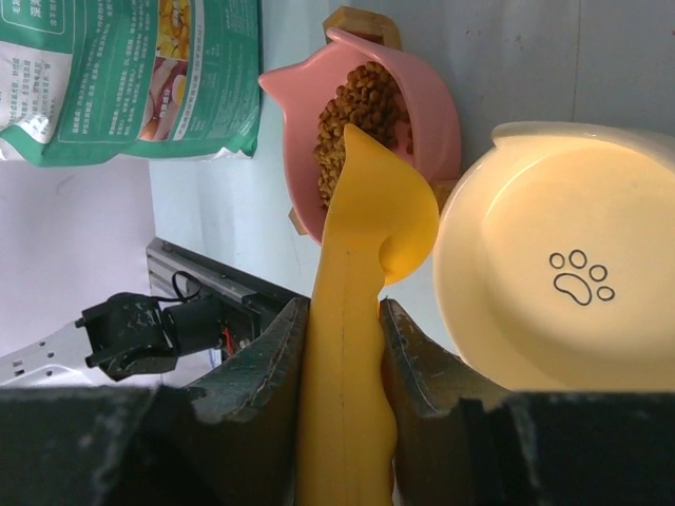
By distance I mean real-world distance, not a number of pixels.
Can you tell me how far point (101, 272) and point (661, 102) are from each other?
2.680 ft

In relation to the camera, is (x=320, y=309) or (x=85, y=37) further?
(x=85, y=37)

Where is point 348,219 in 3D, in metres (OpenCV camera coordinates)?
(0.004, -0.012, 0.165)

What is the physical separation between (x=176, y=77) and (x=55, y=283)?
1.796 ft

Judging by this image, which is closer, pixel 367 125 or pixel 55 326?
pixel 367 125

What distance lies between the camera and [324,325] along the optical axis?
0.117 m

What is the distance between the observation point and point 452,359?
0.093m

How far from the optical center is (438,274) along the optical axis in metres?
0.225

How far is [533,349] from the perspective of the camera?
0.215m

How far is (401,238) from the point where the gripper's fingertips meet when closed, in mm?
39

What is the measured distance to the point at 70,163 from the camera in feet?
1.101

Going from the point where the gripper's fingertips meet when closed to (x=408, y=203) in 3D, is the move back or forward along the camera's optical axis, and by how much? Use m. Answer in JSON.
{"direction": "forward", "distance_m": 0.028}

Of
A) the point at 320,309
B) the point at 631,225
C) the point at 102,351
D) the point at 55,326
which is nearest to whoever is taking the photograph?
the point at 320,309

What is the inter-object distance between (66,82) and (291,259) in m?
0.227

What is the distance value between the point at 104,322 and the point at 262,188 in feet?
0.721

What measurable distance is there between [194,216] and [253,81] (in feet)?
0.835

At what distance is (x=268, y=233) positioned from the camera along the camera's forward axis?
1.527 ft

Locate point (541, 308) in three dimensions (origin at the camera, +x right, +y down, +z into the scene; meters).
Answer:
(0.097, 0.026, 0.212)

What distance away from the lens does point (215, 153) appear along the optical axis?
0.436 m

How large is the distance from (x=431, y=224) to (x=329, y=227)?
0.046 m

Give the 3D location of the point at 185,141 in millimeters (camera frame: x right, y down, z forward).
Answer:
(-132, -97, 396)

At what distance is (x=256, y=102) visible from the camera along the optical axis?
1.400 ft

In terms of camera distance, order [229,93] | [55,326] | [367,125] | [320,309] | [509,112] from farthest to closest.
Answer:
[55,326] → [229,93] → [367,125] → [509,112] → [320,309]

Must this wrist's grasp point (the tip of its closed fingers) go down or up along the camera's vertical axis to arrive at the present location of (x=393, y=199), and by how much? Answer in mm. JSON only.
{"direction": "up", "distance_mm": 38}

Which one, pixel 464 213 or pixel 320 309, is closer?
pixel 320 309

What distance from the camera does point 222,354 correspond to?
0.600 m

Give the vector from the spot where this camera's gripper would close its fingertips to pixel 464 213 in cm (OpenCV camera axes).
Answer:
(5.9, -3.7, 7.1)
